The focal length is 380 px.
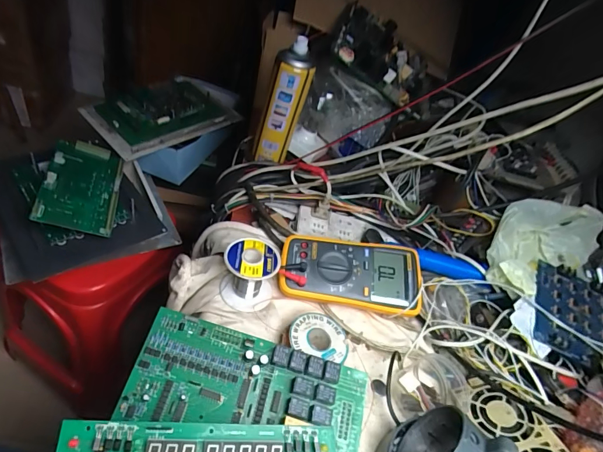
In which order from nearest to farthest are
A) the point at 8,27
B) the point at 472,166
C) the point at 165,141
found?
the point at 472,166, the point at 165,141, the point at 8,27

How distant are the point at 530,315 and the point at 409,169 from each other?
0.278 metres

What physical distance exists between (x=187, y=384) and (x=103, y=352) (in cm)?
51.8

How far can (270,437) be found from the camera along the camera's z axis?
0.313 meters

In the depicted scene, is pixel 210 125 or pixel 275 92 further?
pixel 210 125

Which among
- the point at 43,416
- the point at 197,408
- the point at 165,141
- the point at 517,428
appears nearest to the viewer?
the point at 197,408

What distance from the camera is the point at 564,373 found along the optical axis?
0.458 m

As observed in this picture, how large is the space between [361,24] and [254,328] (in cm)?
64.6

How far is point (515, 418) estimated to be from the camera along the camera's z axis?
41.8 centimetres

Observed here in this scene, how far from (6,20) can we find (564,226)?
152.2 cm

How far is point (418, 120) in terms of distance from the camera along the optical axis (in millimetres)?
731

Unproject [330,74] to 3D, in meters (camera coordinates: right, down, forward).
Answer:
(0.049, -0.267, 0.681)

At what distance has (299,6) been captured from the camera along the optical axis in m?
0.865

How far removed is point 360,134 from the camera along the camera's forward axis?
27.42 inches

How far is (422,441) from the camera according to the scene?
386mm

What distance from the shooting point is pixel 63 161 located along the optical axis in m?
0.631

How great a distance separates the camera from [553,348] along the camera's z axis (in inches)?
18.79

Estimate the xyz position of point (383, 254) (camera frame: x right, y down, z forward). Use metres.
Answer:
(0.105, 0.037, 0.510)

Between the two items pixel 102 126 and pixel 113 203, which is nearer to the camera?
pixel 113 203

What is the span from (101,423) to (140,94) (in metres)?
0.778

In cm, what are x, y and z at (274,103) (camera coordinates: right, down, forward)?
(-4.5, -19.5, 60.5)

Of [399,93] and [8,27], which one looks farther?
[8,27]

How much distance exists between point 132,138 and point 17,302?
613 millimetres
